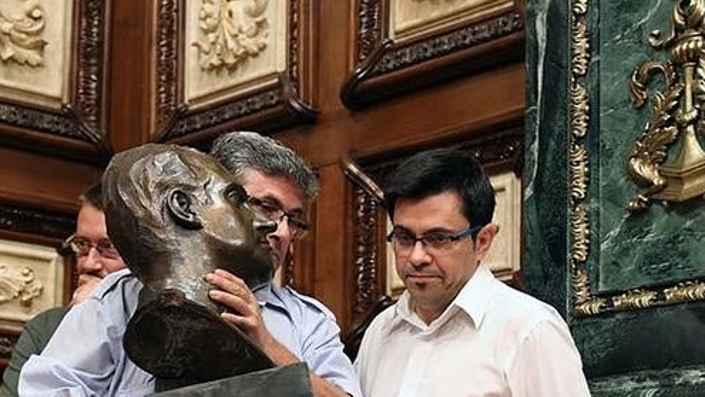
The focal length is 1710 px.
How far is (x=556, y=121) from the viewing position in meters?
3.59

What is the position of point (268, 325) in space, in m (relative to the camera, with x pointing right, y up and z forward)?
(-0.12, -0.18, 2.43)

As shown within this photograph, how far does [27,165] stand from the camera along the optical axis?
5106mm

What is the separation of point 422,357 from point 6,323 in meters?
2.27

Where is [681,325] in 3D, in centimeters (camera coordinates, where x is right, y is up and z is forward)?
(63, -24, 327)

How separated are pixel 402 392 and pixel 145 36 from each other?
8.39ft

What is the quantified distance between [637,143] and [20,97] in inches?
90.4

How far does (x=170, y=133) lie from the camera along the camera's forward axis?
511cm

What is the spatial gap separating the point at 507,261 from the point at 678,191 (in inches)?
31.4

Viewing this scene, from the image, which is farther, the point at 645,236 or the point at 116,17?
the point at 116,17

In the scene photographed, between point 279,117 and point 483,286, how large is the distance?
1919 mm

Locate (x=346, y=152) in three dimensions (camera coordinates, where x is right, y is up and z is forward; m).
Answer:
(-0.02, 0.12, 4.62)

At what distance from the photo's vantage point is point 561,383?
108 inches

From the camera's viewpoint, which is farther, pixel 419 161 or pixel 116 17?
pixel 116 17

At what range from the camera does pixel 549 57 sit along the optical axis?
3.64 m

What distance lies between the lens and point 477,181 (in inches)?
119

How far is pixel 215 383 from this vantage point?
2.23 metres

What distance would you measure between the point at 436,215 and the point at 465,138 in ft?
4.36

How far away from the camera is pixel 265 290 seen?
243 centimetres

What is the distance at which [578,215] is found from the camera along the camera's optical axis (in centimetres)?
350

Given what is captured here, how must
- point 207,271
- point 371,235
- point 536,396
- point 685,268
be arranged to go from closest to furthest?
point 207,271 < point 536,396 < point 685,268 < point 371,235

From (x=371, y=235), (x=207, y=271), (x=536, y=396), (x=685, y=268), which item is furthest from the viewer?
(x=371, y=235)

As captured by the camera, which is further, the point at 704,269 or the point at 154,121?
the point at 154,121
